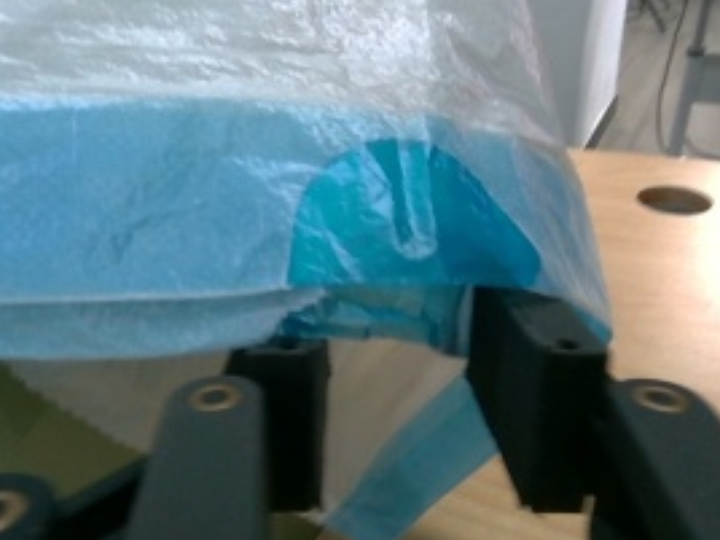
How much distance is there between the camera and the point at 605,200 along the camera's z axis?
0.438 metres

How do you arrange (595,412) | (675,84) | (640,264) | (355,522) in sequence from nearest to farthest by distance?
(595,412)
(355,522)
(640,264)
(675,84)

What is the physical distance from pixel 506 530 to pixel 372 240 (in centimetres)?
17.7

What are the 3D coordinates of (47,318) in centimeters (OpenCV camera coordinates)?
(-4.4, 0.7, 8.0)

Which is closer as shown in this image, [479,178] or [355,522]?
[479,178]

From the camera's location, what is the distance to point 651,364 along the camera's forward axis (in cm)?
28.6

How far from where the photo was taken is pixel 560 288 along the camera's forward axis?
3.65 inches

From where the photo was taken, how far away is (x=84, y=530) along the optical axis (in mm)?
63

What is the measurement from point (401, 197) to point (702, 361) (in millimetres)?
263

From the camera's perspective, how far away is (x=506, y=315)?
0.283 ft

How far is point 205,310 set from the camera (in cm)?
8.3

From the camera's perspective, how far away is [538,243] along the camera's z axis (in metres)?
0.091

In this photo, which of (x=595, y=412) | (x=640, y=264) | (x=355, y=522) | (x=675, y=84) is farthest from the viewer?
(x=675, y=84)

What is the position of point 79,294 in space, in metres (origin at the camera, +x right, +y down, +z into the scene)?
(-0.039, 0.003, 0.080)

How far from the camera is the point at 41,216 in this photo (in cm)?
8.1

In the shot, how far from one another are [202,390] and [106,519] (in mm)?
18

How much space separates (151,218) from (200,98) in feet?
0.064

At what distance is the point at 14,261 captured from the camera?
8.0 cm

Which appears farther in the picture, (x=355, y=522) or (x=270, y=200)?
(x=355, y=522)

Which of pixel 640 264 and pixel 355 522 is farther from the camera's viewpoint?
pixel 640 264

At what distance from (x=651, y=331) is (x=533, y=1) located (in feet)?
5.267

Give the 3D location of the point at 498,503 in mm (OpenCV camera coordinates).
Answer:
(54, 91, 228)

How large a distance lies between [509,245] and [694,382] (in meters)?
0.235
